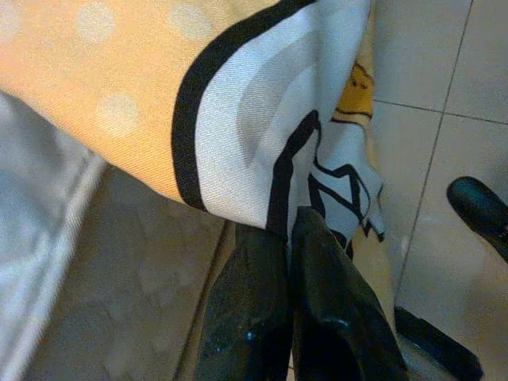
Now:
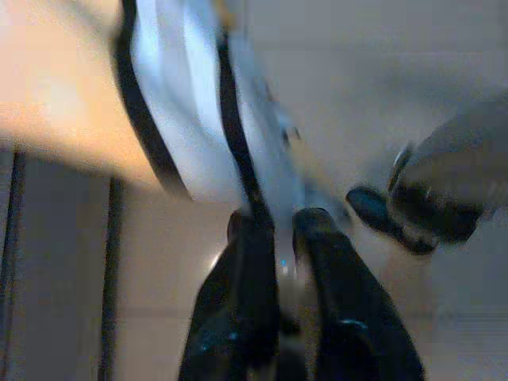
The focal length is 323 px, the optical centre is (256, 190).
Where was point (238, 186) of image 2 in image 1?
moved
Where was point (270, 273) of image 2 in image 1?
on the gripper
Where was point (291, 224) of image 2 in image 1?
on the gripper
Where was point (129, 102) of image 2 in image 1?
moved
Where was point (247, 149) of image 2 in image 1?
moved
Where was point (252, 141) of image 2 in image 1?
moved
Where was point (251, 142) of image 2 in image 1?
moved
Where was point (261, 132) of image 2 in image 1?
moved
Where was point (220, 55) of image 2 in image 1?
moved
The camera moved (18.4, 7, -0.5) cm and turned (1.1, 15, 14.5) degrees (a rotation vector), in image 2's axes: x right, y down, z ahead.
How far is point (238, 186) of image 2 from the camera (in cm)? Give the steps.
In image 1: it moved, so can't triangulate
Depth by eye: about 9.3 cm
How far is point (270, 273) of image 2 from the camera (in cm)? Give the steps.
In image 1: it moves with the camera, so can't triangulate
Depth by eye: about 7.0 cm
